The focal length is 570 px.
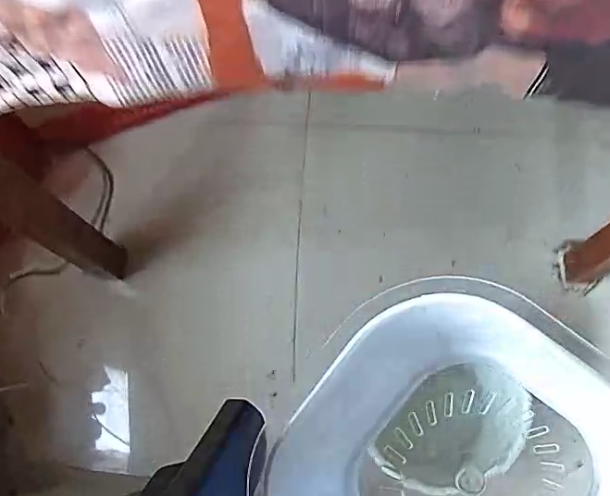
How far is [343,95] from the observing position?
0.832 metres

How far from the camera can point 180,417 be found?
71.4 cm

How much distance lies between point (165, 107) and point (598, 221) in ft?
2.185

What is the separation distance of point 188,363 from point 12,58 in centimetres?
54.7

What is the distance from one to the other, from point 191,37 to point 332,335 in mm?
547

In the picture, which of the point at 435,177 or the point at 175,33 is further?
the point at 435,177

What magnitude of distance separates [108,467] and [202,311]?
253 millimetres

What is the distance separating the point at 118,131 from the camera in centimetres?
83.5

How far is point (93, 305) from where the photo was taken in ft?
2.508

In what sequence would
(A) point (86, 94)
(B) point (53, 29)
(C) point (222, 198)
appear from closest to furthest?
1. (B) point (53, 29)
2. (A) point (86, 94)
3. (C) point (222, 198)

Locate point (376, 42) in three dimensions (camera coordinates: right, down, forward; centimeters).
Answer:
(2.7, -8.5, 22.5)

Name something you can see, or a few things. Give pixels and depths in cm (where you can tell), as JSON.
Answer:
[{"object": "white bin", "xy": [351, 431]}, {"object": "pale tiled floor", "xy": [452, 191], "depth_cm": 77.6}]

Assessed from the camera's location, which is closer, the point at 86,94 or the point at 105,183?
the point at 86,94

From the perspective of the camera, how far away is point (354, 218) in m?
0.774

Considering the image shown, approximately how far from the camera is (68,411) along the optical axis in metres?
0.725

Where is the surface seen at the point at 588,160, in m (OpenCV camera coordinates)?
(0.422, -0.137, 0.777)

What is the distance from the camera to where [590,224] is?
747 mm

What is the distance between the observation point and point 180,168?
81.5 cm
